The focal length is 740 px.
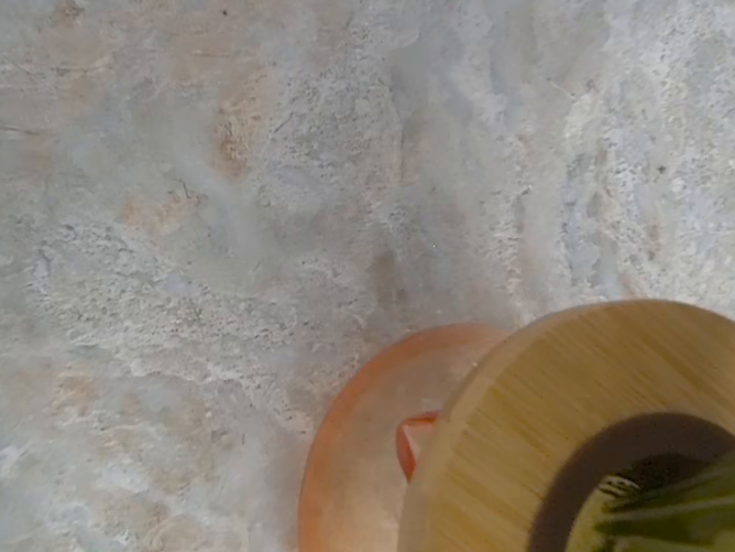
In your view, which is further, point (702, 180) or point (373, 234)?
point (702, 180)

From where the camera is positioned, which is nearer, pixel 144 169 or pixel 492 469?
pixel 492 469

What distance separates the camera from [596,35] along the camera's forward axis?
268mm

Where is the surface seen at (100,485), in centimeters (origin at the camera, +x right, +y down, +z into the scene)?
(-7.7, 5.5, 21.1)

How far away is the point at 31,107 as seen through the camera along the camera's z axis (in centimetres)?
21.1

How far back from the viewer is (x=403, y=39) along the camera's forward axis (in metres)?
0.246

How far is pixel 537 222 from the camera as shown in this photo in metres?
0.256

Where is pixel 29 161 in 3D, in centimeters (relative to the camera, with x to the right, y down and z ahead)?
(-10.0, -3.2, 21.0)

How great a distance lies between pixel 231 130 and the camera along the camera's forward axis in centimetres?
22.8

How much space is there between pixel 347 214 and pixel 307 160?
0.81 inches

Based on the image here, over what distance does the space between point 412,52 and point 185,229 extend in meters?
0.094

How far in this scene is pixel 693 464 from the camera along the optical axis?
148 millimetres

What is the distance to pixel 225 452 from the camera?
222mm

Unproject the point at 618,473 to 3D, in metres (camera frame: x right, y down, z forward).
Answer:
(0.046, 0.034, 0.144)

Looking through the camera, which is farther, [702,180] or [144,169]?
[702,180]

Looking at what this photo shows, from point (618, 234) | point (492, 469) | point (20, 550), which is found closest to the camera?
point (492, 469)

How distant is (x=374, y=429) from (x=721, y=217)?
0.495ft

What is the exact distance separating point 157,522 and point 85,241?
7.9 centimetres

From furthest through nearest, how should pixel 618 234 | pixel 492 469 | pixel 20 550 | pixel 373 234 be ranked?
pixel 618 234 → pixel 373 234 → pixel 20 550 → pixel 492 469

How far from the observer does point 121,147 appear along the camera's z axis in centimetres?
21.8

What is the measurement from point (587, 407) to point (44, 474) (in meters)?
0.150

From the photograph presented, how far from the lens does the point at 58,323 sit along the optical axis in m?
0.210

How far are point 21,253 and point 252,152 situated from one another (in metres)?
0.074
